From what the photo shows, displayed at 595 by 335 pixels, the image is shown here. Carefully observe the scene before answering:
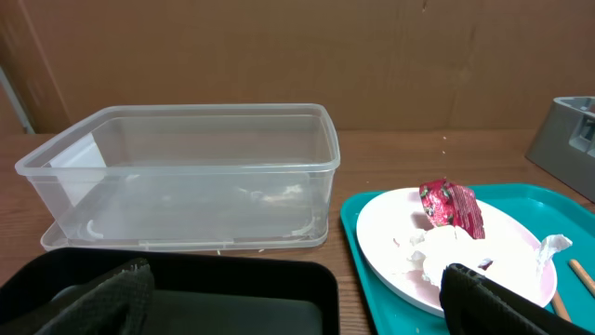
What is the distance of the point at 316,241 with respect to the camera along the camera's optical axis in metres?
0.330

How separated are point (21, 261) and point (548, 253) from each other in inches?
20.66

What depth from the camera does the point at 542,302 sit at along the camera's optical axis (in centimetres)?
24.9

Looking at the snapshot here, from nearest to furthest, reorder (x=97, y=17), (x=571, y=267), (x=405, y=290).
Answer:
(x=405, y=290) < (x=571, y=267) < (x=97, y=17)

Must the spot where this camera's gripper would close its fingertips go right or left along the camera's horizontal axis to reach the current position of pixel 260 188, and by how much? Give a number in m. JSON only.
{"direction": "left", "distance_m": 0.036}

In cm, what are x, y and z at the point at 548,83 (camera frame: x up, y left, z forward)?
(16.7, -49.0, 58.5)

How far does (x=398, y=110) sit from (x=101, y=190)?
20.49 inches

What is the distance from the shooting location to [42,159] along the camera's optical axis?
1.012ft

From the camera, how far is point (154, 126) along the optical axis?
438mm

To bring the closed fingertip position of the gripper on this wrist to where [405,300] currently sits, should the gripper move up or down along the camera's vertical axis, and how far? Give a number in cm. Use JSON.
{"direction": "down", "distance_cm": 8.3}

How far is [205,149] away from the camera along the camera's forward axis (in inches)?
18.19

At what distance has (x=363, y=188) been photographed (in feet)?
1.437

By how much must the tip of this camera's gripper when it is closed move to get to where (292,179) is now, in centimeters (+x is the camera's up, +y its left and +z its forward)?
(2.4, 0.5, 19.2)

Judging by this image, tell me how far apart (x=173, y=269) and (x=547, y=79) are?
0.722 m

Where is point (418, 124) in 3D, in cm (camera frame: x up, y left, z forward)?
(9.1, -24.8, 62.1)

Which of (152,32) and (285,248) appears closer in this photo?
(285,248)

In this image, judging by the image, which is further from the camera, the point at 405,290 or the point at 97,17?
the point at 97,17

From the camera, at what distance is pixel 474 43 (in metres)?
0.543

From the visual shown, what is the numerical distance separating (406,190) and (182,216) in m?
0.273

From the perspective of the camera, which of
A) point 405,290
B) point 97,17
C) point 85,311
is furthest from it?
point 97,17

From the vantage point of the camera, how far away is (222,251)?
327 millimetres

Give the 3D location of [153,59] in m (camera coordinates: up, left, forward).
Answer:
(0.199, 0.264, 0.546)

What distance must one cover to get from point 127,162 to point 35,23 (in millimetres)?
312

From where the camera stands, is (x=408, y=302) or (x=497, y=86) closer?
(x=408, y=302)

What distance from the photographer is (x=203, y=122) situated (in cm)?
43.9

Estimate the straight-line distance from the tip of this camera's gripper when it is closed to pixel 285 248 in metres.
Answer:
0.242

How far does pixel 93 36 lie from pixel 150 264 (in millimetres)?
467
